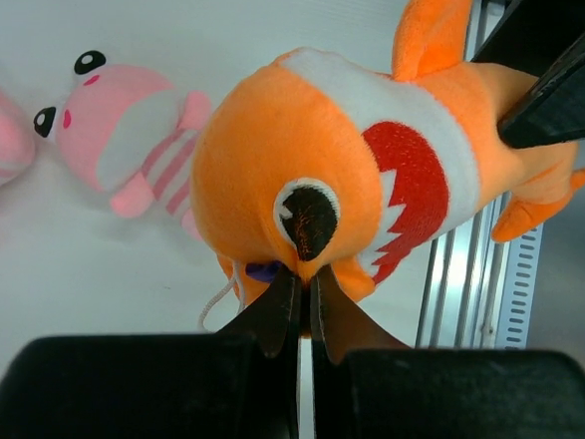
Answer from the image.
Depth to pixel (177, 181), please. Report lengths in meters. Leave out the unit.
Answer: 0.334
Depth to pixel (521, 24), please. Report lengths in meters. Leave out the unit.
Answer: 0.203
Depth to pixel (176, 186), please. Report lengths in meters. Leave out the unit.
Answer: 0.335
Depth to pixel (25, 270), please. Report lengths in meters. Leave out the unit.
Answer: 0.381
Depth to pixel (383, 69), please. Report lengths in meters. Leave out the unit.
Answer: 0.428
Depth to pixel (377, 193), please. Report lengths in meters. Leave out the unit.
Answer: 0.122
